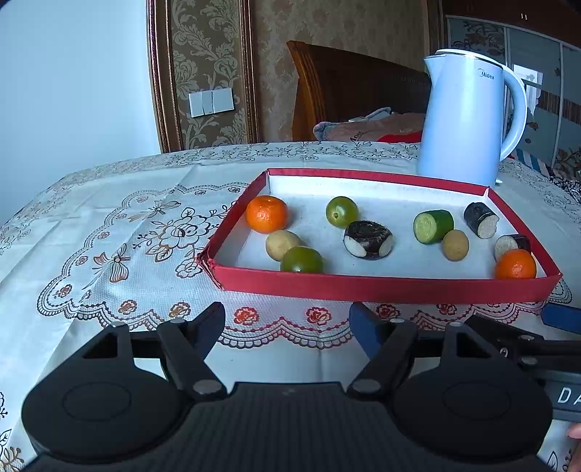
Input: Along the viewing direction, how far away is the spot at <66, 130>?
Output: 62.4 centimetres
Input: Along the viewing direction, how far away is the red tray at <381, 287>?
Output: 17.8 centimetres
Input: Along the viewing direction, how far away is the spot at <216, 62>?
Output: 79.4 centimetres
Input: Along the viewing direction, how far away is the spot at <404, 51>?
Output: 164.9 centimetres
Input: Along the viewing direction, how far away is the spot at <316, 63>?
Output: 104.9 centimetres
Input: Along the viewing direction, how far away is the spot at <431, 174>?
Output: 38.3 centimetres
